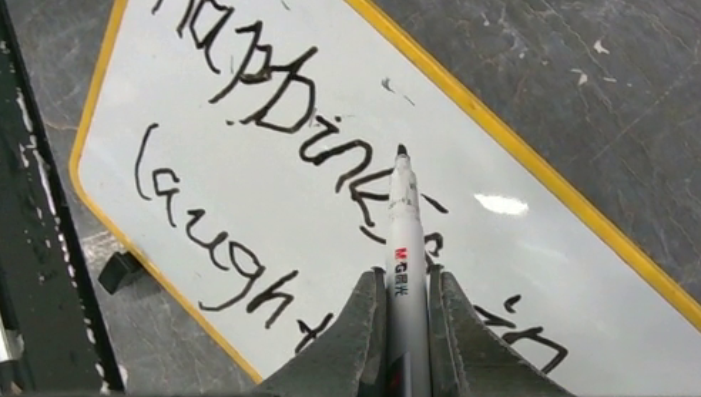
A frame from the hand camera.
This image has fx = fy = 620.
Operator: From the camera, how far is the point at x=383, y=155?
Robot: Somewhere near 24.6 centimeters.
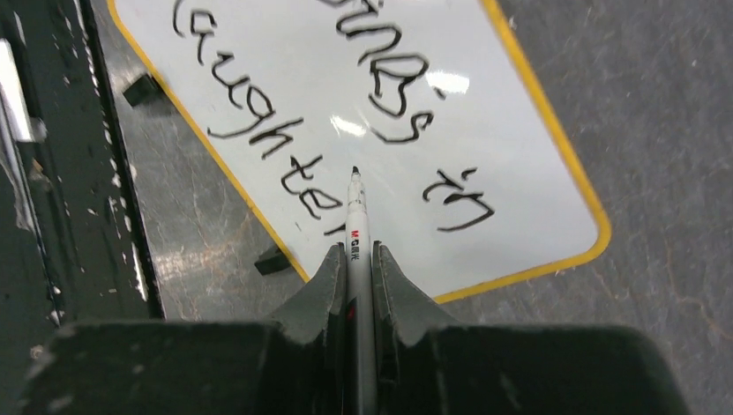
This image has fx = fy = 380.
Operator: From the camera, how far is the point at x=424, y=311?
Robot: Somewhere near 8.2 centimeters.
